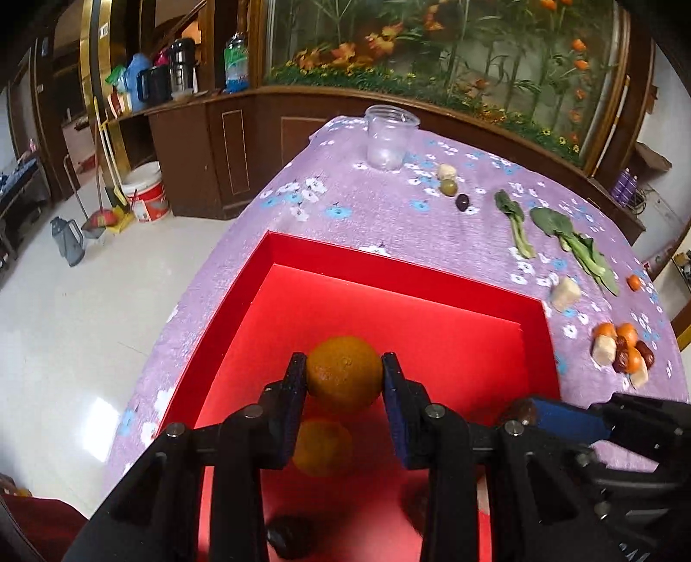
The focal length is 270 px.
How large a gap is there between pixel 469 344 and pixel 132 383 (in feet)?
3.833

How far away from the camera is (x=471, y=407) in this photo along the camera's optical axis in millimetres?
154

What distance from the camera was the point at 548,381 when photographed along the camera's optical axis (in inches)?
5.59

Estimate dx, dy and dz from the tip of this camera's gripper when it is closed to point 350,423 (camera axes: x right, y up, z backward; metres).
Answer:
(0.004, -0.043, -0.013)

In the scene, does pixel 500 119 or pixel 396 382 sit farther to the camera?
pixel 500 119

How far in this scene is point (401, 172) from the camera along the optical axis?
1.184 ft

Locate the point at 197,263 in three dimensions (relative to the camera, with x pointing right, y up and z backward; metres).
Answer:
(-0.739, 0.140, -1.189)

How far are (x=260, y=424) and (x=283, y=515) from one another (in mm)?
87

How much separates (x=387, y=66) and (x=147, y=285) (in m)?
1.557

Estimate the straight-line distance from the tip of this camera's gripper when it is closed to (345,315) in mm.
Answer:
64

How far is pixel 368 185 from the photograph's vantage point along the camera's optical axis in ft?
1.056

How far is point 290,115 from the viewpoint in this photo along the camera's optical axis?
1.040m

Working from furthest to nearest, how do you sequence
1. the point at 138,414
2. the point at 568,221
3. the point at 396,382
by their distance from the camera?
1. the point at 568,221
2. the point at 138,414
3. the point at 396,382

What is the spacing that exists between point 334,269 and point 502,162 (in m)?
0.532

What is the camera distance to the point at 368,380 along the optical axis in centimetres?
10.4

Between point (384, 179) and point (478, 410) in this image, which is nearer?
point (478, 410)

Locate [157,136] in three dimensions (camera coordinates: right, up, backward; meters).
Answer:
(-1.004, 0.829, -0.980)

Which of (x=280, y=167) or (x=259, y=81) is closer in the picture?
(x=259, y=81)

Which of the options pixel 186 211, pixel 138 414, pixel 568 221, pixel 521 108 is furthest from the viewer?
pixel 186 211

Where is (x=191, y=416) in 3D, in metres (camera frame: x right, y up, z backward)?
(-0.090, -0.073, -0.125)

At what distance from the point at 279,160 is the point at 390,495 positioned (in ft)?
4.696

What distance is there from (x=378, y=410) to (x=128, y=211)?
6.680 feet

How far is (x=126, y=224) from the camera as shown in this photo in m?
1.325

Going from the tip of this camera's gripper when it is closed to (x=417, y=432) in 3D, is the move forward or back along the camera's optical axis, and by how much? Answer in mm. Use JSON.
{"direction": "back", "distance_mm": 60}

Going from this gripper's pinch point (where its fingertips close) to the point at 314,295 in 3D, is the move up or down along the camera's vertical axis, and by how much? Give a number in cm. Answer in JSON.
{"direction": "up", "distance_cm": 3.1}

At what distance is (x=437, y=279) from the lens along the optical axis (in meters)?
0.190

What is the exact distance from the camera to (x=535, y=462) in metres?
0.048
